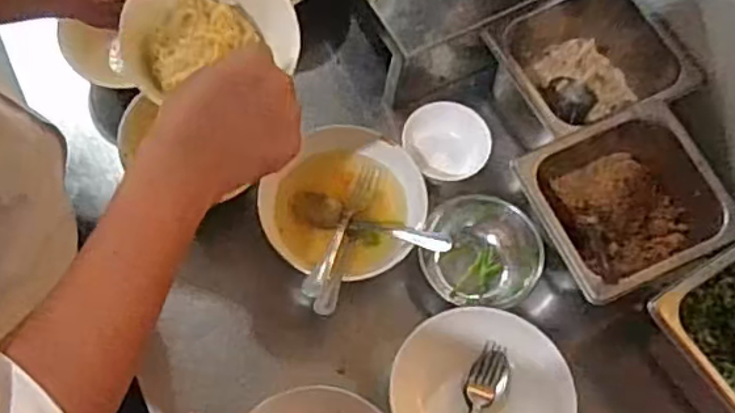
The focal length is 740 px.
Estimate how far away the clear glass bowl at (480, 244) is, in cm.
75.9
